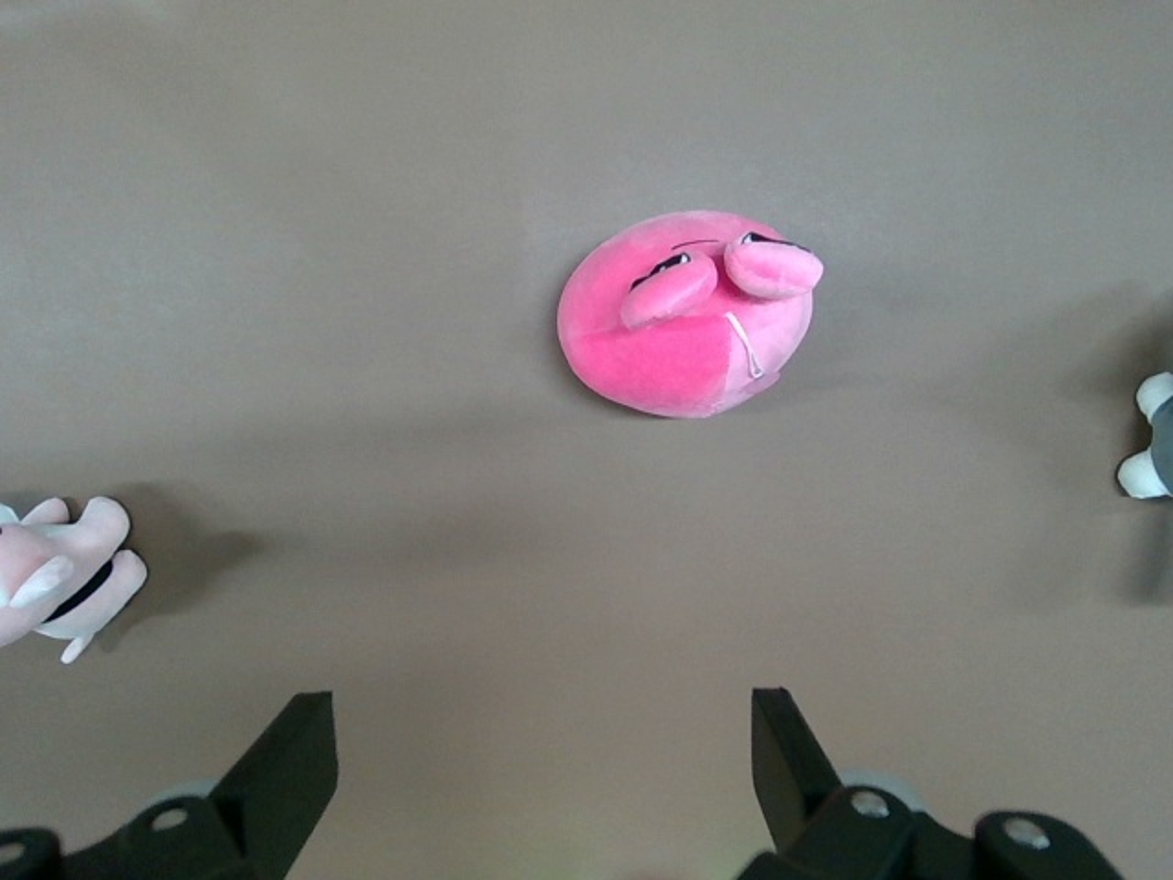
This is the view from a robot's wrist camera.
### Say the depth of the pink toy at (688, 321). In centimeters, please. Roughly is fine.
Roughly 47 cm from the viewpoint.

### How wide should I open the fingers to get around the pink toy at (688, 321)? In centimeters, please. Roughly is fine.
18 cm

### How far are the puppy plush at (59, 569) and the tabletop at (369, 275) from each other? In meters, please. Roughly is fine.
The distance is about 0.32 m.

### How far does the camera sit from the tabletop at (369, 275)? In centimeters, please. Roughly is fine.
60 cm, roughly.

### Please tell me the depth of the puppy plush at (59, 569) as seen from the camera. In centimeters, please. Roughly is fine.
About 51 cm.

